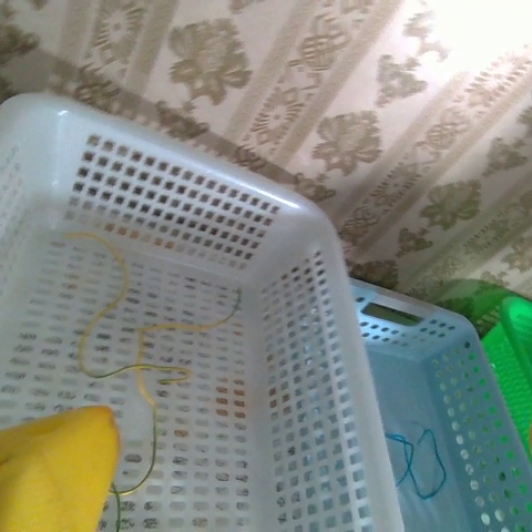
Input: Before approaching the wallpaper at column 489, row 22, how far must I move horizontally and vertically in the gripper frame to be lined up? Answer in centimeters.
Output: 13.4 cm right, 9.8 cm up
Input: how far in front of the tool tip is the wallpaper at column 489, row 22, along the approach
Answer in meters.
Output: 0.319 m
